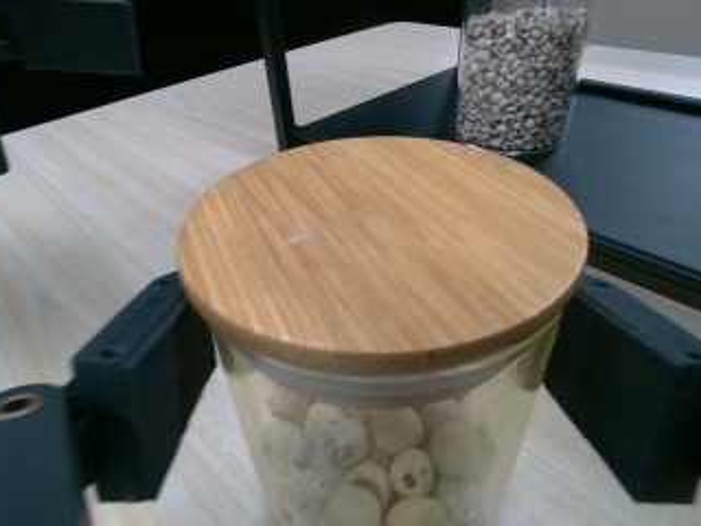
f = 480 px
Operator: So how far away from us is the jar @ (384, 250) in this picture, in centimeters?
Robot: 7.6 centimeters.
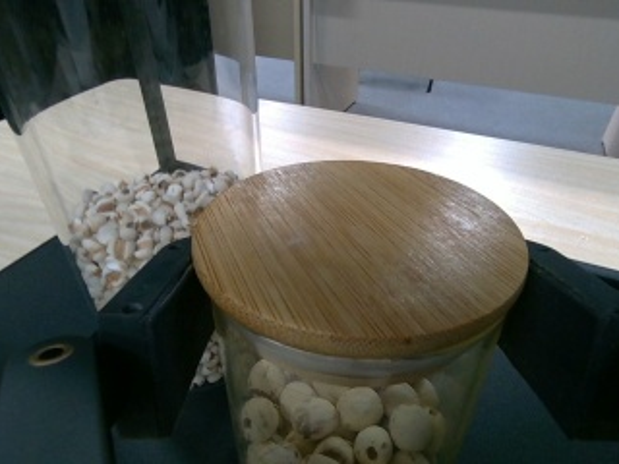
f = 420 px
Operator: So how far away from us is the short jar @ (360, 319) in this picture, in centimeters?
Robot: 6.5 centimeters.
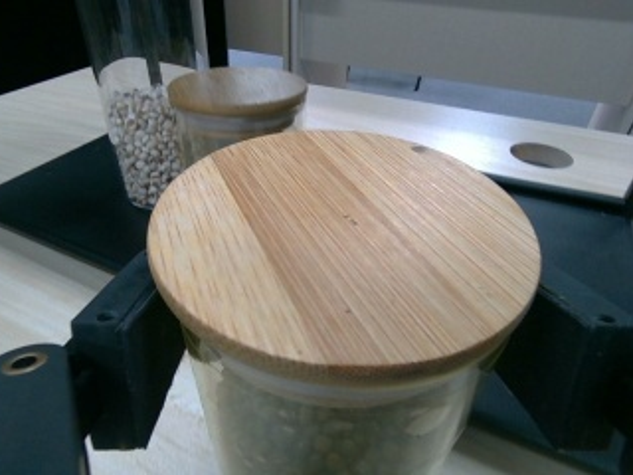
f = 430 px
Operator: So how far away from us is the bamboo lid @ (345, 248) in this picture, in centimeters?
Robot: 7.1 centimeters.
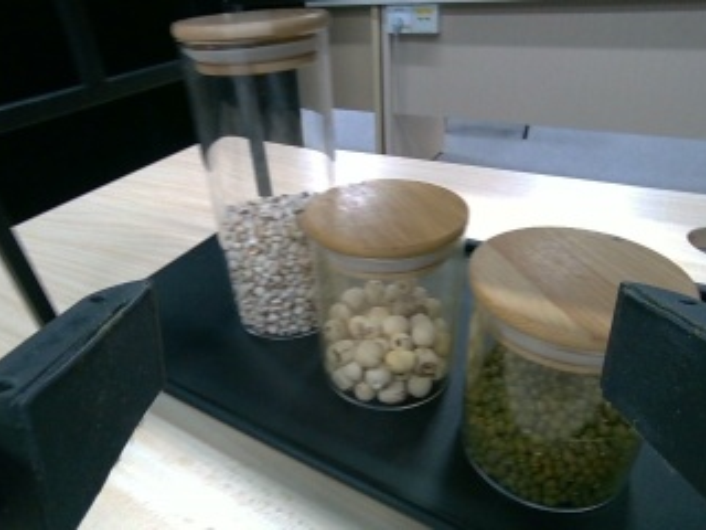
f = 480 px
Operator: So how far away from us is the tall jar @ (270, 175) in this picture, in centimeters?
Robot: 23.7 centimeters.
